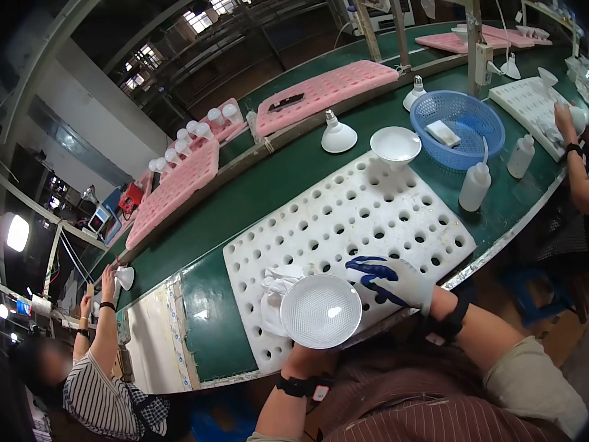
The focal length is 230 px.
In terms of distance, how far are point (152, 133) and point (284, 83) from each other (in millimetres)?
1649

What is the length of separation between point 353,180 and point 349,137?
0.603 ft

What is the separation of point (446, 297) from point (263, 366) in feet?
1.286

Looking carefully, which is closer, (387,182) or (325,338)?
(325,338)

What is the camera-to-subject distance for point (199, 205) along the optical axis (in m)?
0.830

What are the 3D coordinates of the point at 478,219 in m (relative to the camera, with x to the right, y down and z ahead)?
(0.442, -0.008, 0.413)

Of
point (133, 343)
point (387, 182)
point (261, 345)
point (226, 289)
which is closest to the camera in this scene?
point (261, 345)

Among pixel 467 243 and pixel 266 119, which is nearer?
pixel 467 243

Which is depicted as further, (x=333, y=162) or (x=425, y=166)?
(x=333, y=162)

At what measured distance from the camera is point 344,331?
0.278m

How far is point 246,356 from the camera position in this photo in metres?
0.495

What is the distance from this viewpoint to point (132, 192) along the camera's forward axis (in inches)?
40.59

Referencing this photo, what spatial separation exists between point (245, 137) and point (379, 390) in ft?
3.306

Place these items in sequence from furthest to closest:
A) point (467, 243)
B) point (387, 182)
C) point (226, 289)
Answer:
point (226, 289) > point (387, 182) > point (467, 243)

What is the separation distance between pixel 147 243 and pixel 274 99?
86.5cm

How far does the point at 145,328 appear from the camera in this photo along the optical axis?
66.9 cm

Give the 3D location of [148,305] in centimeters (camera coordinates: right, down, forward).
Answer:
(-58.4, 32.8, 71.7)

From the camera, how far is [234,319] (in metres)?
0.551

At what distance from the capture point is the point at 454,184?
476mm

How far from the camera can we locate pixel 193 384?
494 mm

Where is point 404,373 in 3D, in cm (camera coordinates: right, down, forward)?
(22.3, 31.1, 34.5)

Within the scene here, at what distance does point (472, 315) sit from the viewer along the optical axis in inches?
9.51

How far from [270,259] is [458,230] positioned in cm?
44.5
